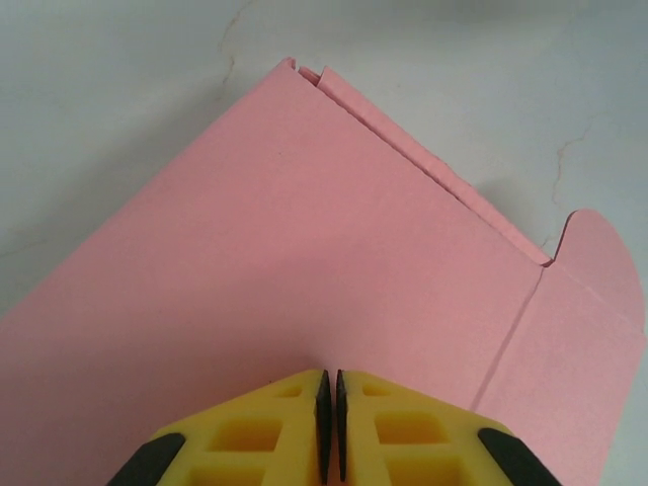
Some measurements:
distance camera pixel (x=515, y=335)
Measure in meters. The camera is 0.11 meters from pixel (x=515, y=335).
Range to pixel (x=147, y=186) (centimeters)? I'd estimate 10 centimeters.
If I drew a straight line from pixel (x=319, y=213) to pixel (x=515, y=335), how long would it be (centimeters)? approx 6 centimeters
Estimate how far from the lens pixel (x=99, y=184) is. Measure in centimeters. The depth is 13 centimeters.
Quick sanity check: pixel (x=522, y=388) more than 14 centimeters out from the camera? No
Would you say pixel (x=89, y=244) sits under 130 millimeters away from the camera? Yes
